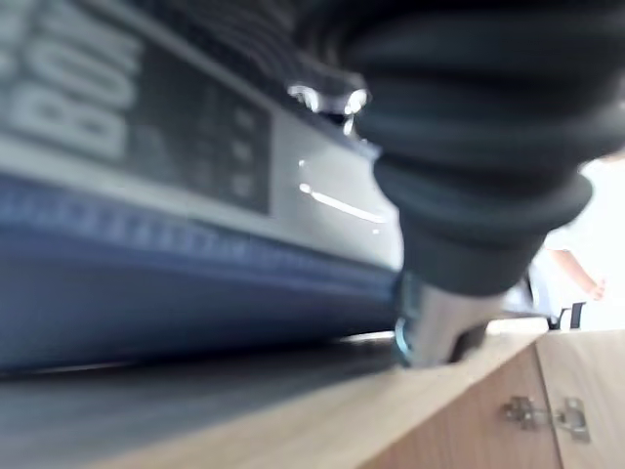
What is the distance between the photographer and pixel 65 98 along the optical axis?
41mm

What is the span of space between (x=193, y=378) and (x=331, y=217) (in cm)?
4.8

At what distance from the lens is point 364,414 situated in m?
0.06

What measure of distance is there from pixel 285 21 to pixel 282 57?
1.8cm

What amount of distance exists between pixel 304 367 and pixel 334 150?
5.8cm

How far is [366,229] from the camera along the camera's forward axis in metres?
0.08

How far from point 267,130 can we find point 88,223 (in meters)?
0.04

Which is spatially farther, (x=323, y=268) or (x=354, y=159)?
(x=354, y=159)

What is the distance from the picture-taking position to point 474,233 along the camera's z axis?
5.6 cm

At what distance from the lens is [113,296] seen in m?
0.05

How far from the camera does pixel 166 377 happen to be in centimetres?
6.5

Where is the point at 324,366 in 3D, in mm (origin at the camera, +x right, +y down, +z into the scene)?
(1, 33, 78)

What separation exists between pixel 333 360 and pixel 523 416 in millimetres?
79

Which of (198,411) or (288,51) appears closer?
(198,411)

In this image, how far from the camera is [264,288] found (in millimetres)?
56

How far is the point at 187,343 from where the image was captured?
6.6 centimetres

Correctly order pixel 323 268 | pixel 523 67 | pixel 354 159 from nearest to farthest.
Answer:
1. pixel 523 67
2. pixel 323 268
3. pixel 354 159

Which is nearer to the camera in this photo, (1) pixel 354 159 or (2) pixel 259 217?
(2) pixel 259 217

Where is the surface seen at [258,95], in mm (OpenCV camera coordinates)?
(-14, -33, 66)

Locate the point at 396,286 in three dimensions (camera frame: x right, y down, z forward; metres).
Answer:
(0.020, 0.012, 0.076)

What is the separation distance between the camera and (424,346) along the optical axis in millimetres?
76

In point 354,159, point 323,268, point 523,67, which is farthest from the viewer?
point 354,159

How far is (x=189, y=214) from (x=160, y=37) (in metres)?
0.03
